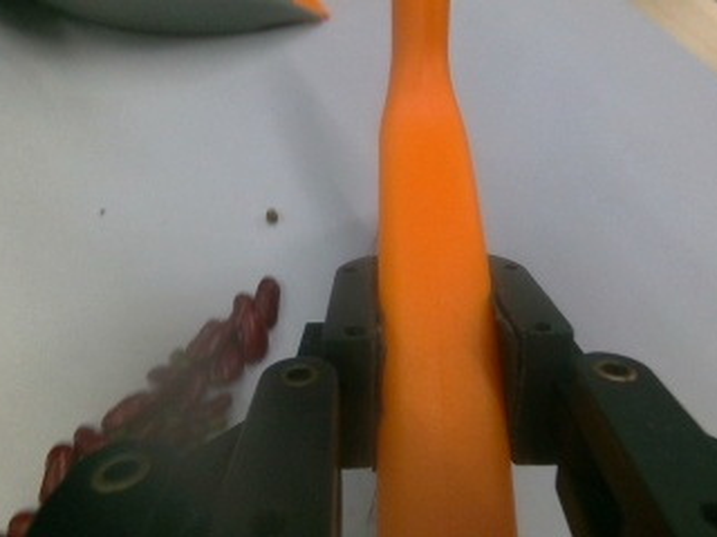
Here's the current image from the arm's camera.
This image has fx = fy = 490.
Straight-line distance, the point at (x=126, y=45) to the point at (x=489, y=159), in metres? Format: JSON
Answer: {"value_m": 0.179}
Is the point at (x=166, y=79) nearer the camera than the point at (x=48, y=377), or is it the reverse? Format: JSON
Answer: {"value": "point at (x=48, y=377)"}
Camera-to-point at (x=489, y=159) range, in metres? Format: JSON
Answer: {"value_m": 0.204}
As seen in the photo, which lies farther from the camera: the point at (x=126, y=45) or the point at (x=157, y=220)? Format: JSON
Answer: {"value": "point at (x=126, y=45)"}
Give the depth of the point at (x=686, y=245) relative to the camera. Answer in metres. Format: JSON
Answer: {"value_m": 0.184}
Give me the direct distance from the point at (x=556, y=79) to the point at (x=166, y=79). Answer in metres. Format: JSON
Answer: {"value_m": 0.185}
